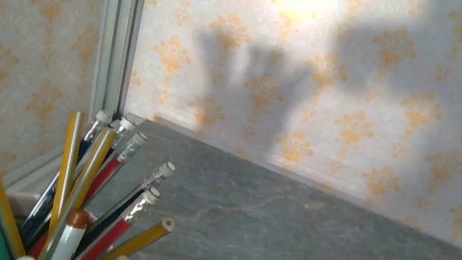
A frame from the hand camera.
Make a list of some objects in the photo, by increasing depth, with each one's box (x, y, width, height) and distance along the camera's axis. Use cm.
pencil: [29, 232, 18, 26], 20.2 cm
pencil: [78, 161, 97, 91], 20.4 cm
pencil: [48, 111, 36, 122], 20.5 cm
pencil: [19, 111, 92, 137], 20.8 cm
pencil: [83, 132, 64, 74], 21.0 cm
pencil: [112, 117, 24, 33], 21.1 cm

